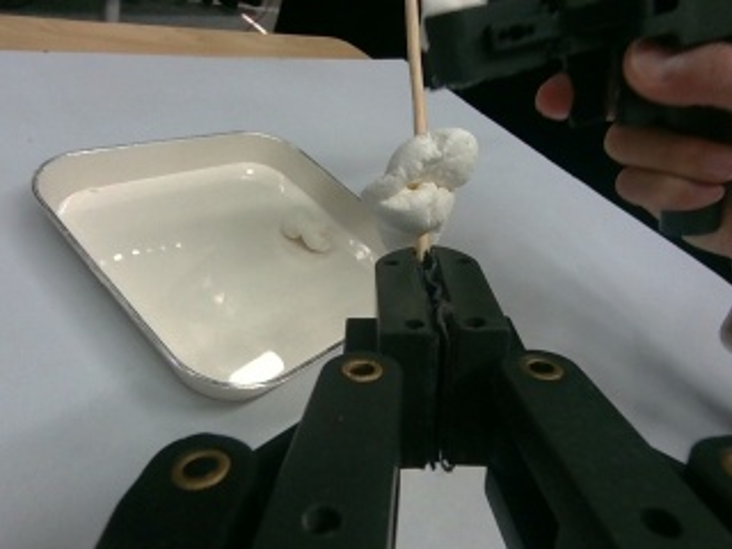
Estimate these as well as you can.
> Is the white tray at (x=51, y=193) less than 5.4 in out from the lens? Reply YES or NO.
NO
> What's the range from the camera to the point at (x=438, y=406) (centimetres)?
about 8.4 cm
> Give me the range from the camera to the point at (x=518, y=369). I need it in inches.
about 2.9 in
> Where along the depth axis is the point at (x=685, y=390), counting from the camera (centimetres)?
about 30.9 cm
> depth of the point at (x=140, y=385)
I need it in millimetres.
about 182 mm
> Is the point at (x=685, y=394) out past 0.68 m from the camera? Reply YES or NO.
NO
